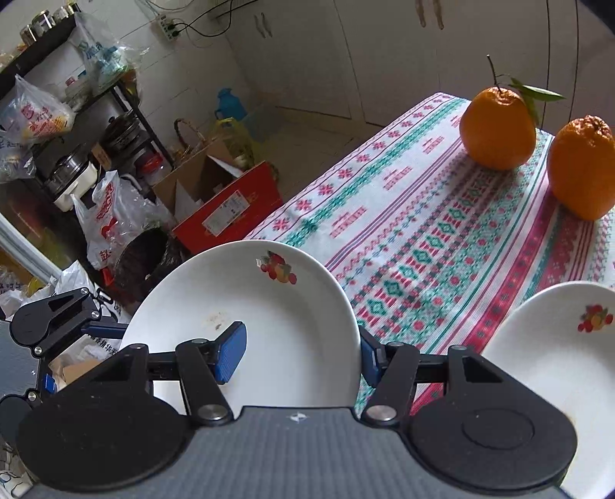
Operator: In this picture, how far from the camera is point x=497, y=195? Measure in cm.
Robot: 20.5 centimetres
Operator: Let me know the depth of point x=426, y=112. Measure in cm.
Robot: 29.9 centimetres
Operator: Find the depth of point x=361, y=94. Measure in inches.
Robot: 40.6 inches
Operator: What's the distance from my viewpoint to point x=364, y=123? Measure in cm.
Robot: 116.2 centimetres
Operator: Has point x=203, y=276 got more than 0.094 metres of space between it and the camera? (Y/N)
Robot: Y
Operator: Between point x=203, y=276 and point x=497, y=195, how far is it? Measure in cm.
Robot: 25.4 centimetres
